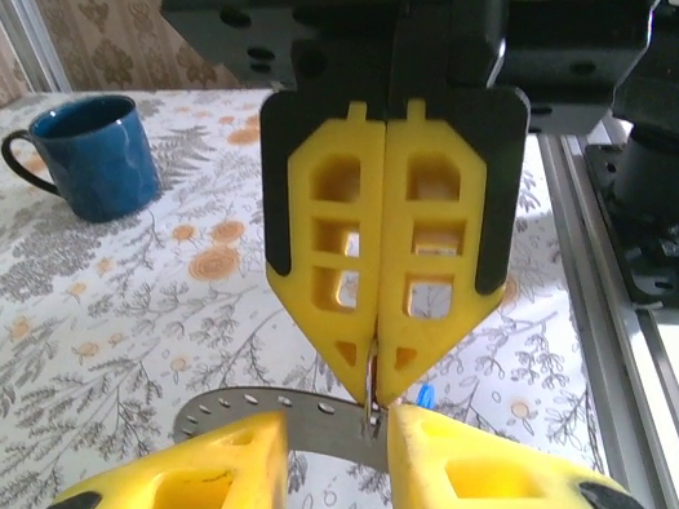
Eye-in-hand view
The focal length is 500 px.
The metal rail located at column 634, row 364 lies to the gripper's right.
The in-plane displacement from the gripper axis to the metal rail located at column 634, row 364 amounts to 171 mm right and 111 mm down.
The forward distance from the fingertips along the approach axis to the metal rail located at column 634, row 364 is 157 mm.
